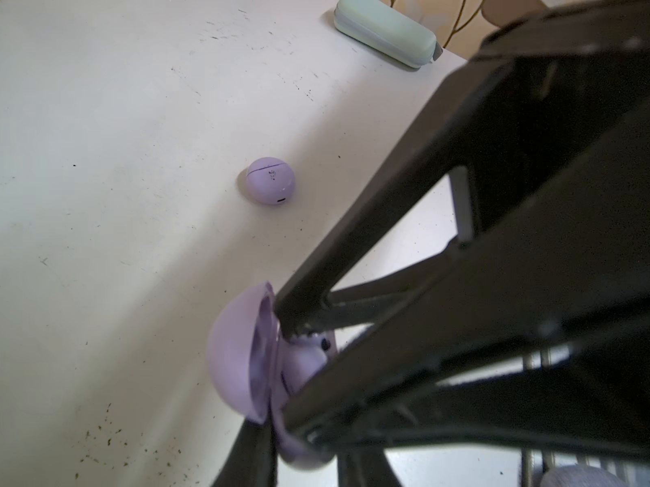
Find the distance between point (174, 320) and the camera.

200 millimetres

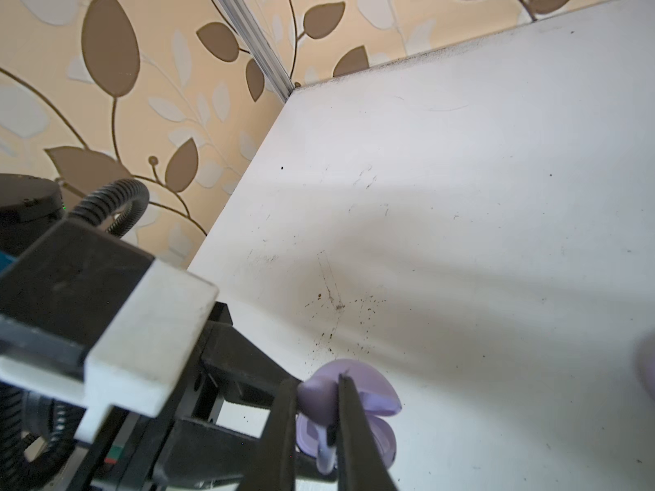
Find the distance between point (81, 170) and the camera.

429 millimetres

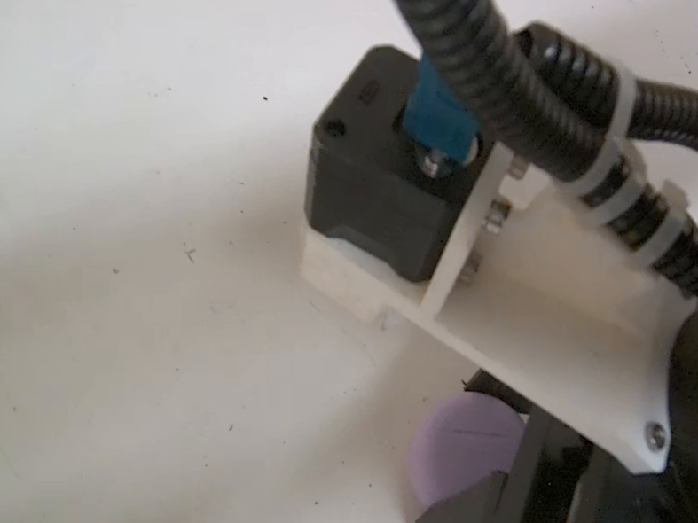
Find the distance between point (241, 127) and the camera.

297 millimetres

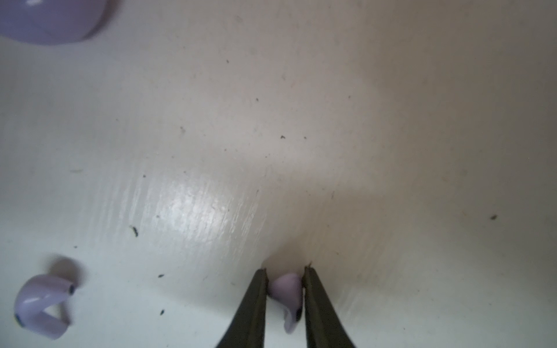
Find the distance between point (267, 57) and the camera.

80 millimetres

